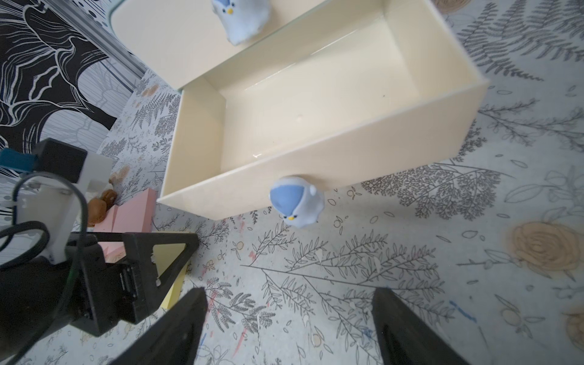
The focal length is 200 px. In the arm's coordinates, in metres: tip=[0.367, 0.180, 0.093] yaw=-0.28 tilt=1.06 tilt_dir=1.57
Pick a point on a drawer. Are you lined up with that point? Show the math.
Drawer: at (347, 100)
Where the gripper would land, going straight down: (334, 304)
Gap right in the picture ≈ 0.040 m
Gap up in the picture ≈ 0.122 m
Picture right, in the arm's axes = (cos(yaw), sin(yaw)) = (cos(-0.28), sin(-0.28)) = (0.961, -0.276)
Picture up, in the arm's axes = (-sin(yaw), cos(yaw)) = (0.276, 0.961)
Move = gap right * picture right + gap up * picture up = 0.040 * (0.961, -0.276) + 0.122 * (0.276, 0.961) = (0.072, 0.106) m
New position = tip + move = (0.367, 0.180) + (0.072, 0.106) = (0.439, 0.286) m
Distance to move = sqrt(0.072^2 + 0.106^2) = 0.128 m
Lined up (within 0.02 m)? 0.128 >= 0.02, so no
